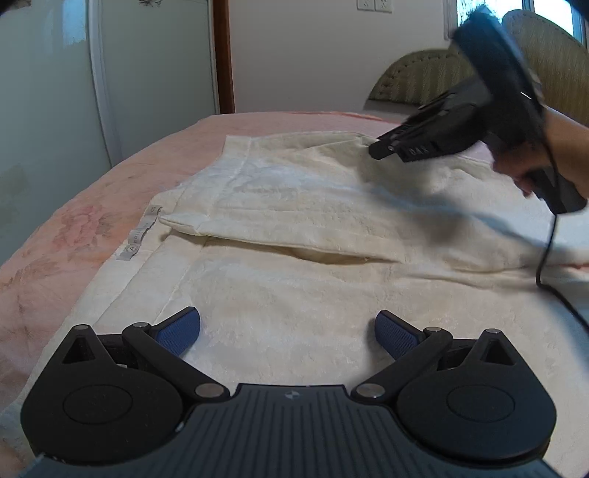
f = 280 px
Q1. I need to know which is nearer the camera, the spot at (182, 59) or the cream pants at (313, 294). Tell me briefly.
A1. The cream pants at (313, 294).

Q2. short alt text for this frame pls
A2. Cream garment spread on a bed, seen from a gripper

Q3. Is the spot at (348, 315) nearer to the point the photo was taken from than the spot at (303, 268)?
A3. Yes

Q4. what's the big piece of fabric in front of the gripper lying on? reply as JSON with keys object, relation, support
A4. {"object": "cream cloth", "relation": "on", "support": "bed"}

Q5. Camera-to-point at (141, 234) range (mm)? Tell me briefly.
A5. 202 millimeters or so.

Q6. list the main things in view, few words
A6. cream cloth, bed, headboard, black handheld device, hand, cable, sliding doors, window, wall switches

